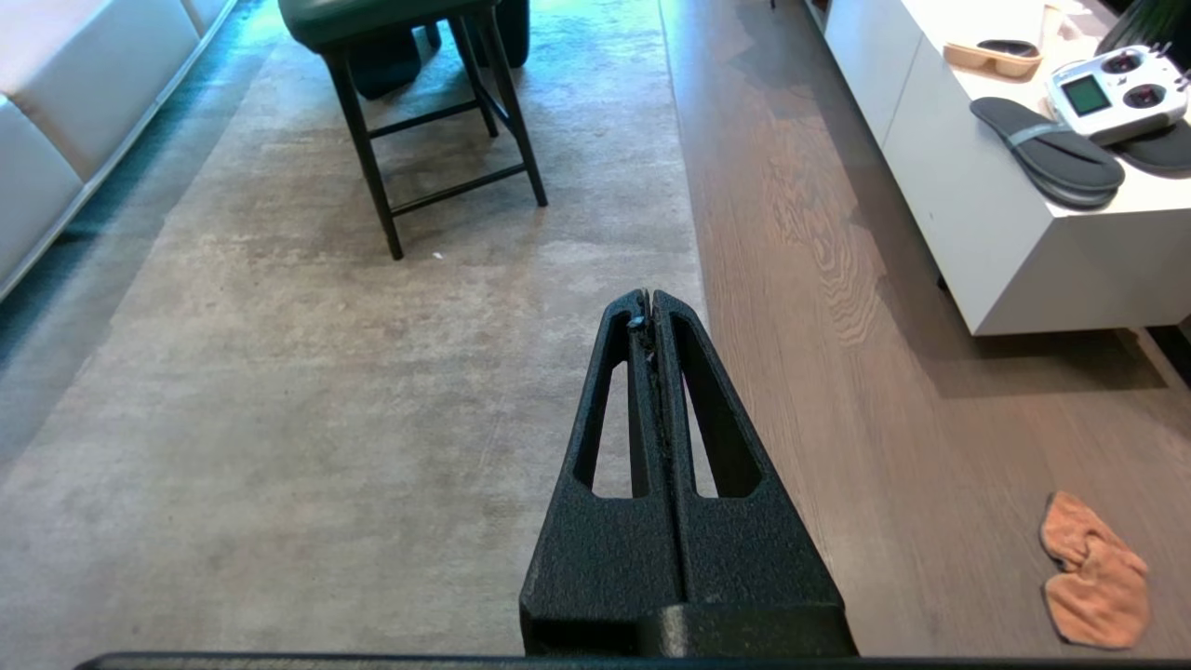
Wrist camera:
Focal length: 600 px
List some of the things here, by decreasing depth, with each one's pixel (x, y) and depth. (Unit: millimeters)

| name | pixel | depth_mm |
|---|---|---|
| white sofa | [80, 80] | 1544 |
| gray rug | [229, 420] | 1256 |
| beige tray | [969, 57] | 1126 |
| white cabinet | [1011, 259] | 1002 |
| white remote controller | [1109, 98] | 964 |
| orange cloth | [1100, 598] | 930 |

